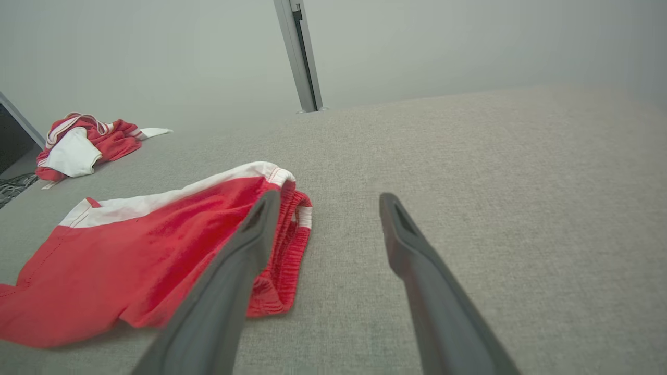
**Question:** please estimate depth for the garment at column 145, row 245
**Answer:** From where the picture was taken, the garment at column 145, row 245 is about 18.4cm away.

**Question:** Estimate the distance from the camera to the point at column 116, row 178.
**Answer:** The point at column 116, row 178 appears at a camera distance of 37.3cm.

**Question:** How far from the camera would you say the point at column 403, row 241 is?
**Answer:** The point at column 403, row 241 lies at roughly 8.3cm from the camera.

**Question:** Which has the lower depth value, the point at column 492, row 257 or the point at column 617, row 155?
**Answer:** Between the point at column 492, row 257 and the point at column 617, row 155, the one closer to the camera is the point at column 492, row 257.

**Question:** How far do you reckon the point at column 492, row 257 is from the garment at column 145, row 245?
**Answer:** The distance separating the point at column 492, row 257 and the garment at column 145, row 245 is roughly 25.6cm.

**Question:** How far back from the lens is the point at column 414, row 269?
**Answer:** From the look of it, the point at column 414, row 269 is 7.5cm from the camera.

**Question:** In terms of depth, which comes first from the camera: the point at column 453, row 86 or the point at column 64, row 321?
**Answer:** From the camera's viewpoint, the closer of the point at column 453, row 86 and the point at column 64, row 321 is the point at column 64, row 321.

